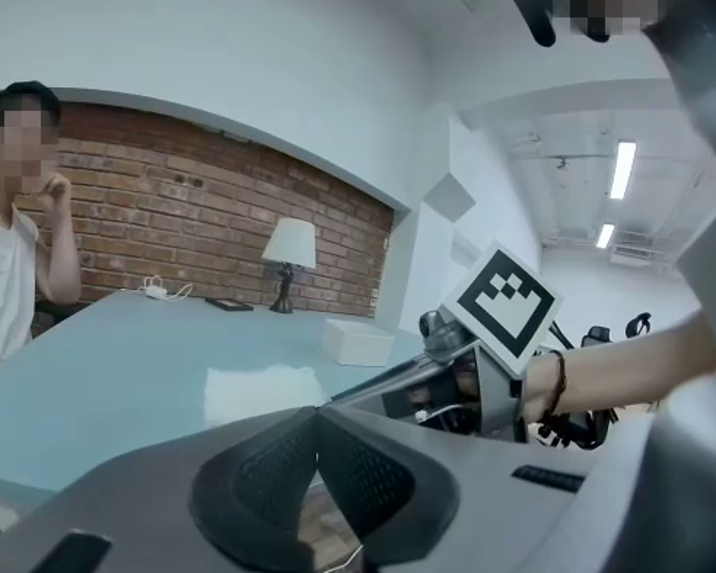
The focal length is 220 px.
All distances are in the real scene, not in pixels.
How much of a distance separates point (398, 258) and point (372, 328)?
2.660 feet

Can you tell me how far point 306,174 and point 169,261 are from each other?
69.6 cm

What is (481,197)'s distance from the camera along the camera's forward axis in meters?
1.974

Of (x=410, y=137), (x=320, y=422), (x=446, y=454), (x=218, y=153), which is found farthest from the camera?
(x=410, y=137)

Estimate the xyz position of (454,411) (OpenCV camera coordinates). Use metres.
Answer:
(0.071, 0.087, 0.140)

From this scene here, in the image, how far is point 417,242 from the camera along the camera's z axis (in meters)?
1.234

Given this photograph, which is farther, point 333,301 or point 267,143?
point 333,301

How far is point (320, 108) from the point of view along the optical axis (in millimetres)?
806

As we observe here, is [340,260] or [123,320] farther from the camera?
[340,260]

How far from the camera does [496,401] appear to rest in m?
0.113

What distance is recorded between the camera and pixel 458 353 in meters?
0.128

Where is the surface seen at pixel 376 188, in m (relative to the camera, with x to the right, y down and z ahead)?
(0.103, -0.488, 1.070)

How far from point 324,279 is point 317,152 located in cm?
57.6

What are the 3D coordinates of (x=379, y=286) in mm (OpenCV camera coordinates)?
(133, 0, 1339)

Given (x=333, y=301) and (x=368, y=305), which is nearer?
(x=333, y=301)

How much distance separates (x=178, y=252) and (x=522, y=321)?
2.992 ft

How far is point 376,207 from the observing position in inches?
49.42

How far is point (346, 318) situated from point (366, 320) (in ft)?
0.506

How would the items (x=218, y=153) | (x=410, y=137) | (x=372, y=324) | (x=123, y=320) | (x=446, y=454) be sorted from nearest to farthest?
(x=446, y=454) < (x=123, y=320) < (x=218, y=153) < (x=372, y=324) < (x=410, y=137)

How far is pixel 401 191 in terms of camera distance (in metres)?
1.188

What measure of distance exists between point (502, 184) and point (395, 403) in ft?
10.332

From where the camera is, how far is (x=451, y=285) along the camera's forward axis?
2085 mm

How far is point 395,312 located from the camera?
1.235 meters
